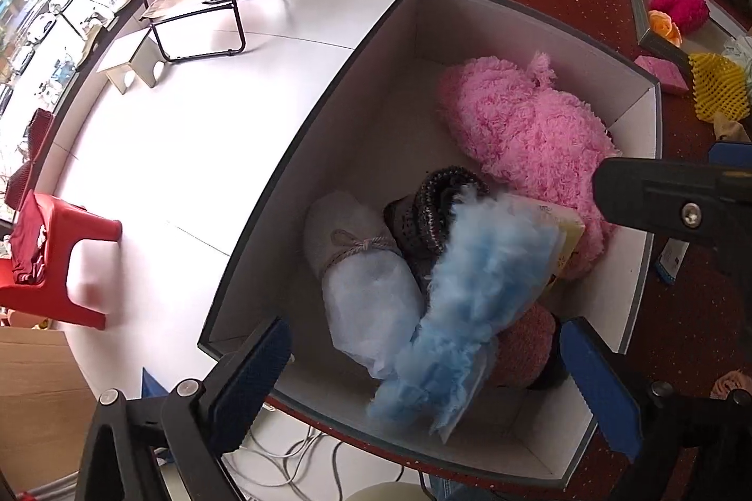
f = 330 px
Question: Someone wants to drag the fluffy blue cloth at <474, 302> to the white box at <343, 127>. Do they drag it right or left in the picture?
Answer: left

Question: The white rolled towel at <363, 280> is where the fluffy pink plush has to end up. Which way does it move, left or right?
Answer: left

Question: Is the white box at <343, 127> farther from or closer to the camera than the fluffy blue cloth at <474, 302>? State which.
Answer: farther

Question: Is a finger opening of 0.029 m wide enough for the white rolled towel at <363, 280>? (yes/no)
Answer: no

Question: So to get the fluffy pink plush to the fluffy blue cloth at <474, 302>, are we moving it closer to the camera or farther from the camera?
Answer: closer

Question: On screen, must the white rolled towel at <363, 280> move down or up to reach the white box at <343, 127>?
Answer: up

